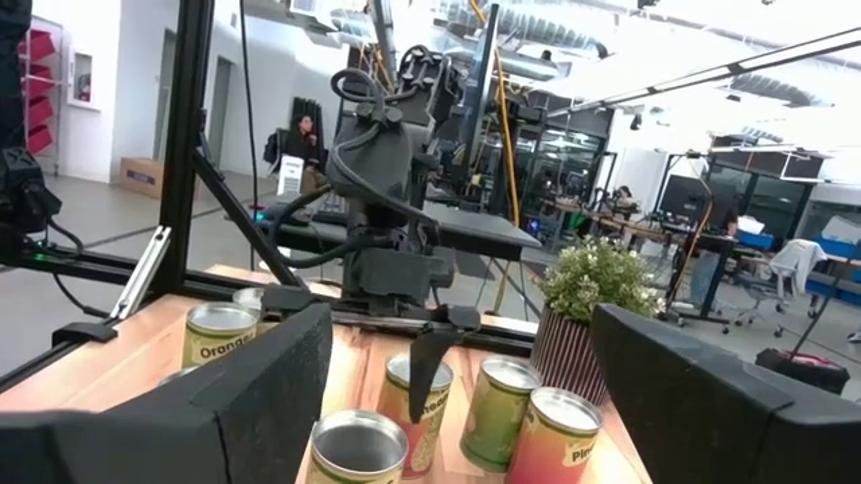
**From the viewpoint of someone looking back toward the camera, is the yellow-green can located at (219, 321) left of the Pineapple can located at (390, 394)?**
No.

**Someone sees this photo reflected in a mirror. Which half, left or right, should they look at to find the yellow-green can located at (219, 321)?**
Right.

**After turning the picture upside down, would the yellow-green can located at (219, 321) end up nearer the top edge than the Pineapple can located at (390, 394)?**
No.

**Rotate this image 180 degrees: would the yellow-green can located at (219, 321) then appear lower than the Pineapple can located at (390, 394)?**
Yes.

